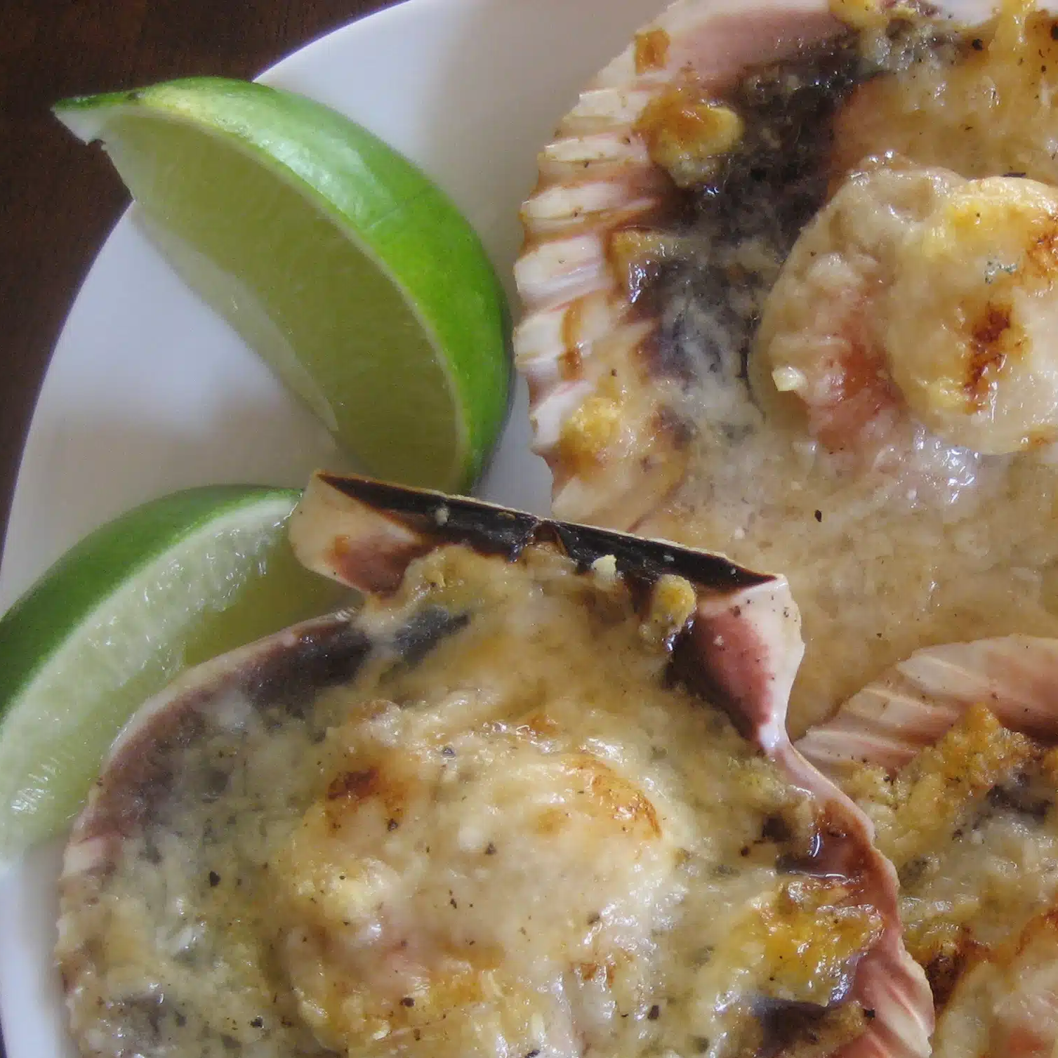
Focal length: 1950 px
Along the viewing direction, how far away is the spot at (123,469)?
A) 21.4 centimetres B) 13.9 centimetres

A) 21.4 centimetres

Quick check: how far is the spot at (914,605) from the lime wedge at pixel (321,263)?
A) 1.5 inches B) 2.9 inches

B) 2.9 inches

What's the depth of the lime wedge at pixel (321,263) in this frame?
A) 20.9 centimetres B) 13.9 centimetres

A) 20.9 centimetres

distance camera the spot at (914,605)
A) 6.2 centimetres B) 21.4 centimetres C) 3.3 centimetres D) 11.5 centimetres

B) 21.4 centimetres

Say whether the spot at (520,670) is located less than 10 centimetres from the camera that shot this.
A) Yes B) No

B) No

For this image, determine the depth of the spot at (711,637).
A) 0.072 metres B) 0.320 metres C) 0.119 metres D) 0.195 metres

D) 0.195 metres

